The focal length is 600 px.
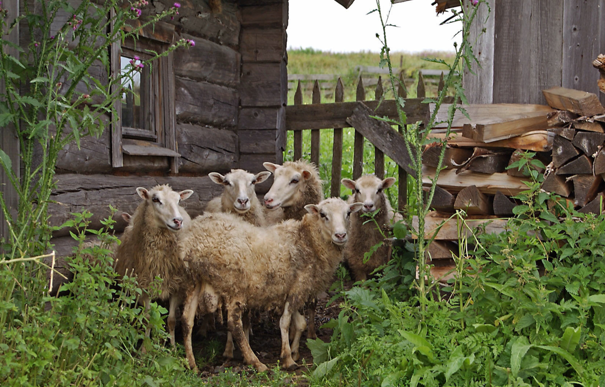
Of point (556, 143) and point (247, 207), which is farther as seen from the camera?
point (247, 207)

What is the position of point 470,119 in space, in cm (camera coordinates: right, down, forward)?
(130, -58, 463)

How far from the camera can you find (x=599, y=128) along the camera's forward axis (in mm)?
4026

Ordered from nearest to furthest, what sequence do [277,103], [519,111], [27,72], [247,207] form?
1. [27,72]
2. [519,111]
3. [247,207]
4. [277,103]

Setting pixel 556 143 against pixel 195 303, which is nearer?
pixel 556 143

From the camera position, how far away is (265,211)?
23.5 ft

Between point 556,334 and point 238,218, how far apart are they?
113 inches

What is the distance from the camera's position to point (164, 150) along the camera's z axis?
21.5ft

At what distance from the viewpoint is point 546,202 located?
14.2 feet

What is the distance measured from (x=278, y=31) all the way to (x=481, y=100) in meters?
3.49

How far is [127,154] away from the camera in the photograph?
604 centimetres

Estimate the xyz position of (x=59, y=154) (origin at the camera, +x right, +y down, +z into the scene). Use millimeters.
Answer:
(-2053, -329, 5143)

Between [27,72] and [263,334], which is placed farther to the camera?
[263,334]

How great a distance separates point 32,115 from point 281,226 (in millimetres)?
2339

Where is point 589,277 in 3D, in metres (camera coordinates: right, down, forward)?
(1.83, 0.53, 3.79)

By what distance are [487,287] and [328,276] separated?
6.11ft

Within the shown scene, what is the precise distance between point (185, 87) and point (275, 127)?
55.1 inches

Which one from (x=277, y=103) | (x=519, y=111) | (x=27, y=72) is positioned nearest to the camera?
(x=27, y=72)

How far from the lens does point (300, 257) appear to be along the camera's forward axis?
5267 millimetres

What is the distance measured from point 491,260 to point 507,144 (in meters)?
1.03

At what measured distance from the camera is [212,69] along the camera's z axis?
7361 millimetres

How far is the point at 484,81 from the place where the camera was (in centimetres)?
511

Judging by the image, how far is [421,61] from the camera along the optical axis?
25260 mm
